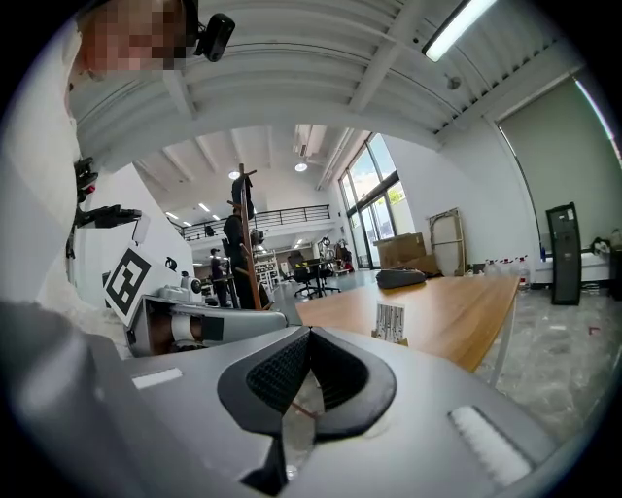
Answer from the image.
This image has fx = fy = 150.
<question>Between the surface at x=230, y=332 and the surface at x=435, y=277, how much farther out is the latter?
A: 1.27 metres
B: 0.74 metres</question>
<answer>B: 0.74 metres</answer>
<question>Between the surface at x=299, y=142 and the surface at x=423, y=289, what's closest to the camera?
A: the surface at x=299, y=142
B: the surface at x=423, y=289</question>
<answer>B: the surface at x=423, y=289</answer>
<question>The surface at x=314, y=231 or the surface at x=380, y=181: which one is nearer the camera?
A: the surface at x=380, y=181
B: the surface at x=314, y=231</question>
<answer>A: the surface at x=380, y=181</answer>
<question>Estimate how far from the lens the surface at x=209, y=198 is.
A: 2.73 metres
B: 5.35 metres
C: 1.39 metres</question>
<answer>B: 5.35 metres</answer>
<question>Any idea how far the surface at x=230, y=332 is from the surface at x=209, y=198?
A: 7.15 metres
B: 13.81 metres</question>
<answer>A: 7.15 metres</answer>
